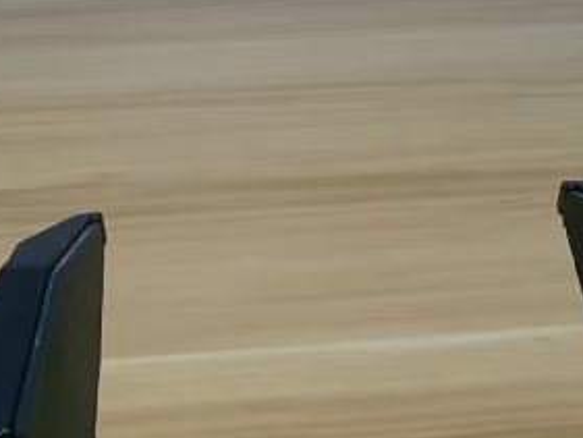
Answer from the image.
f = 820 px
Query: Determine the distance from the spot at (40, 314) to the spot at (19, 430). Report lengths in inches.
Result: 0.7 in
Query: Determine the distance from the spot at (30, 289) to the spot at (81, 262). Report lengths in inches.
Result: 0.6 in
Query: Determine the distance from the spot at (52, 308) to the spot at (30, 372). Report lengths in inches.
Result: 0.4 in
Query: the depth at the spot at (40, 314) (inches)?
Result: 3.5 in
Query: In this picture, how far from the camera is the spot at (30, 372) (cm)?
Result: 8.2 cm
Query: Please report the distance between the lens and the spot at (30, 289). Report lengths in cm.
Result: 9.4 cm
